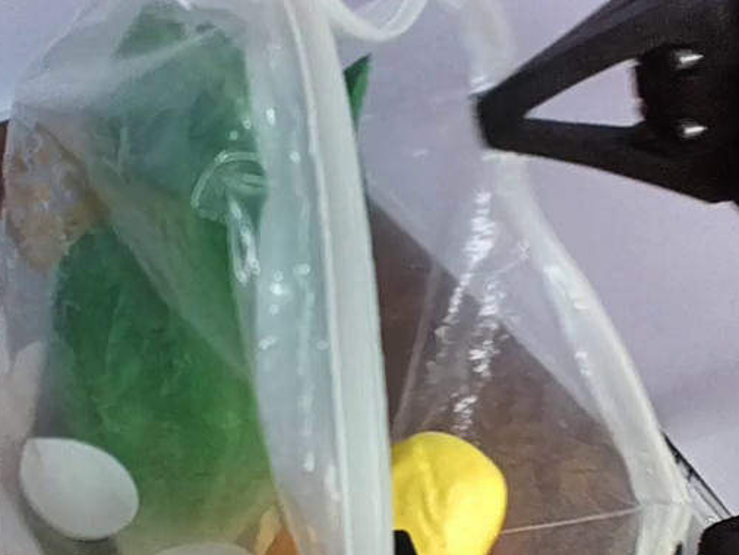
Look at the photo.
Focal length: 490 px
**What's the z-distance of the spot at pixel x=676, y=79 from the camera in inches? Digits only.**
4.3

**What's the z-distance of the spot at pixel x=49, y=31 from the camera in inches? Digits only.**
14.5

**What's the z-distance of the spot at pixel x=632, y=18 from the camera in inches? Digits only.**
4.1

